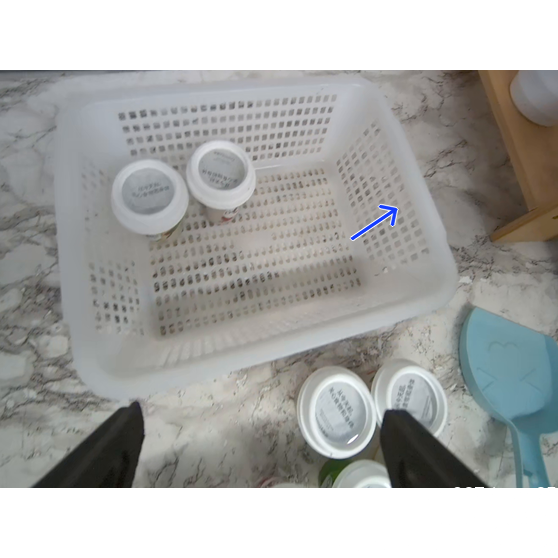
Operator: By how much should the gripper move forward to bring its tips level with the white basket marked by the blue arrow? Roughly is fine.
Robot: 9 in in the pointing direction.
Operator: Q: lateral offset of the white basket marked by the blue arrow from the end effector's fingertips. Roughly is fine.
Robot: About 6 in right, I think.
